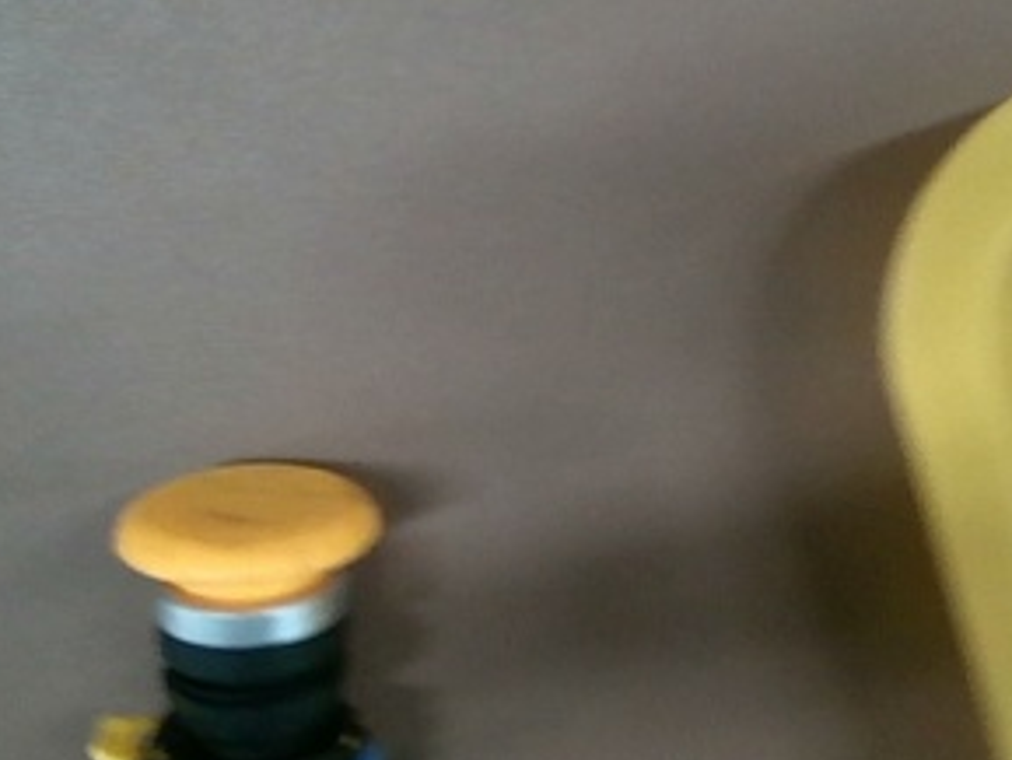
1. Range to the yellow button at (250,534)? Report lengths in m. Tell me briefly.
The estimated depth of the yellow button at (250,534) from the camera is 0.197 metres.
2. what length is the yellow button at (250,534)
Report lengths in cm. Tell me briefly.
The actual length of the yellow button at (250,534) is close to 3.8 centimetres.
